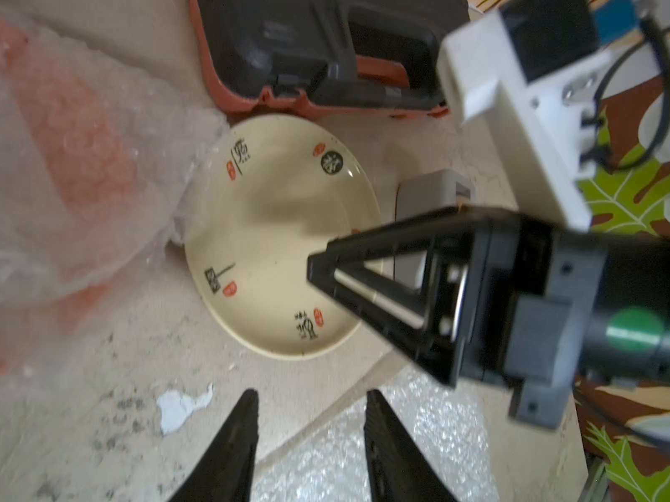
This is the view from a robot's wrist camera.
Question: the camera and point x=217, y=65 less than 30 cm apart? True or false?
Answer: true

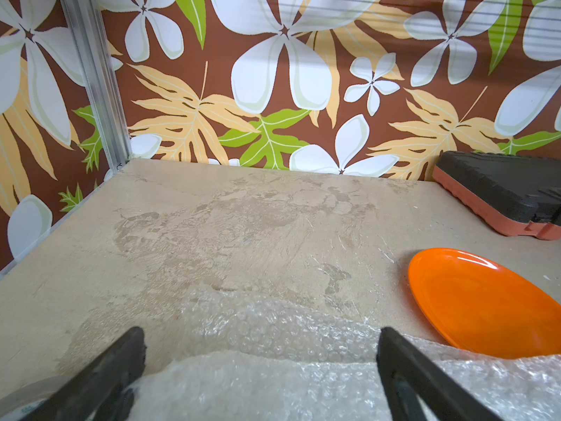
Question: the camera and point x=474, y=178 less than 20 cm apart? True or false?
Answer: false

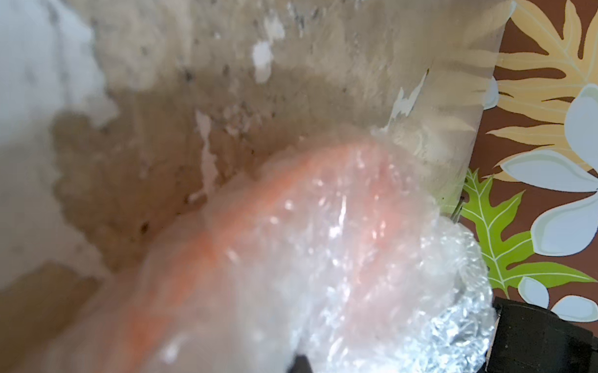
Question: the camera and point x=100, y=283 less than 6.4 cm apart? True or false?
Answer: true

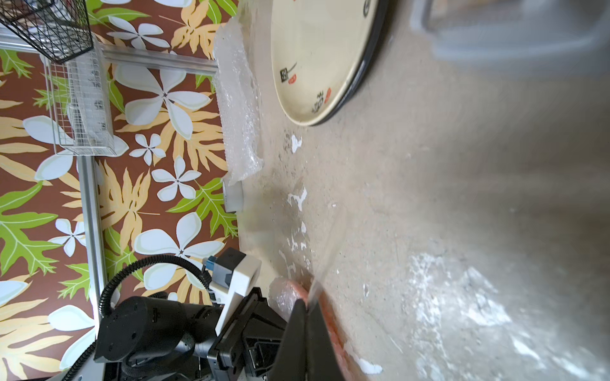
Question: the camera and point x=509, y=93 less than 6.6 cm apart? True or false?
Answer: false

